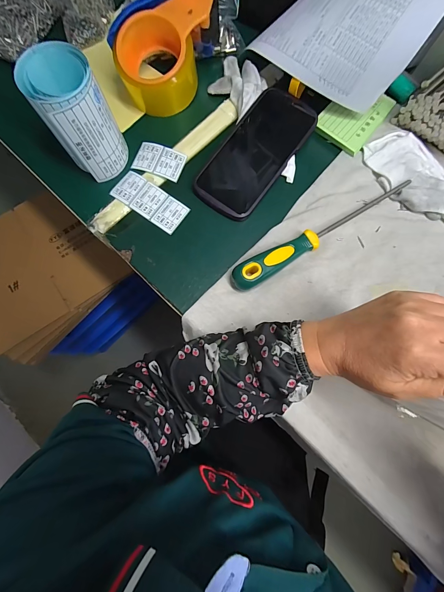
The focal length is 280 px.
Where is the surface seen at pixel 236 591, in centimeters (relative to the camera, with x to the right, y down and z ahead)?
(0.8, 16.2, 15.1)

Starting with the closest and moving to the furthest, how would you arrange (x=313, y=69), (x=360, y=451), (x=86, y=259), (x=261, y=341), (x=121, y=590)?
1. (x=121, y=590)
2. (x=261, y=341)
3. (x=360, y=451)
4. (x=313, y=69)
5. (x=86, y=259)

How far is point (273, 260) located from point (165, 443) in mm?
203

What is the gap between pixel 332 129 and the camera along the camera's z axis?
13.74 inches

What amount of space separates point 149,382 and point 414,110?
17.00 inches

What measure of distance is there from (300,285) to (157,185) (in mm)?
211

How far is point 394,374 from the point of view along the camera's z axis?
182 mm

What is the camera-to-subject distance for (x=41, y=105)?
25.3 centimetres

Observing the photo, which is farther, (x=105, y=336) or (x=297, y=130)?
(x=105, y=336)

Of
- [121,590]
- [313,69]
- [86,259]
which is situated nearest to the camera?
[121,590]

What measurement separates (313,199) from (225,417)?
0.884ft

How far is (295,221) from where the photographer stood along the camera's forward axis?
328 millimetres

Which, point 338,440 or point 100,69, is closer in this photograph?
point 338,440

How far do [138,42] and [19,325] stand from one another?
558 millimetres

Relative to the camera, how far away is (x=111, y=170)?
33.4 centimetres

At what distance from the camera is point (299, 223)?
328 millimetres

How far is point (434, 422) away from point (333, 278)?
0.595 ft

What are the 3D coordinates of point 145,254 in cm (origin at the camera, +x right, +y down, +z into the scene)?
(-8.9, -4.8, 32.0)

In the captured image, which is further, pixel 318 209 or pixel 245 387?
pixel 318 209

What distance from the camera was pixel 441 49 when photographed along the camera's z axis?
324 millimetres

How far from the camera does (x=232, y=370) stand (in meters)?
0.24

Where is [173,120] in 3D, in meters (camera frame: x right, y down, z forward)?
(-0.069, -0.248, 0.390)

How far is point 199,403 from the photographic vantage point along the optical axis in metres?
0.25
